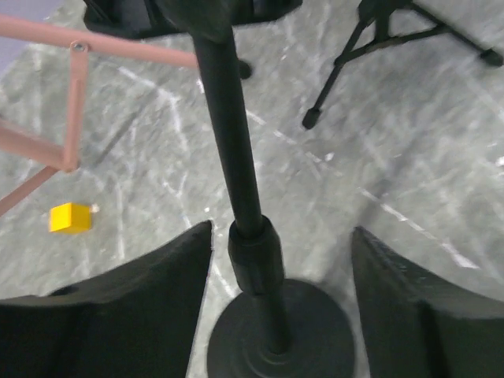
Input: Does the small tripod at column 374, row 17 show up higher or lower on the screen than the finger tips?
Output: The small tripod at column 374, row 17 is higher in the camera image.
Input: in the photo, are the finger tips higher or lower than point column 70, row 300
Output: The finger tips are higher in the photo.
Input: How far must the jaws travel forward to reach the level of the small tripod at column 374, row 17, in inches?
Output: 7.2 inches.
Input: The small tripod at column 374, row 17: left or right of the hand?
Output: It's right for the small tripod at column 374, row 17.
